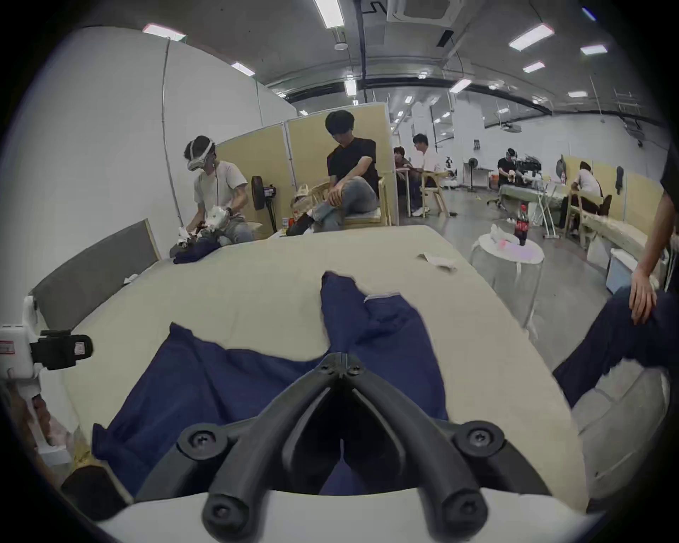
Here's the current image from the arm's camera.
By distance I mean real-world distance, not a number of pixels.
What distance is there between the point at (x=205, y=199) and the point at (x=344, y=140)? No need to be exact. Straight line: 118 centimetres.
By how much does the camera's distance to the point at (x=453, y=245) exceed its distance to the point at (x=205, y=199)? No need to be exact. 52 centimetres more distance.
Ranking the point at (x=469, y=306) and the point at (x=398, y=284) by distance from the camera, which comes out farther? The point at (x=398, y=284) lies farther out.
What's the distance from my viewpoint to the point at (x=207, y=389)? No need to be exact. Looks like 24 centimetres.
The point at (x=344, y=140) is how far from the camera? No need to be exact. Roughly 130 centimetres.
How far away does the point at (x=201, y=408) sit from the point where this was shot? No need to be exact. Approximately 21 centimetres.
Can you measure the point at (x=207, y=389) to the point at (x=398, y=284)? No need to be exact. Around 47 centimetres.
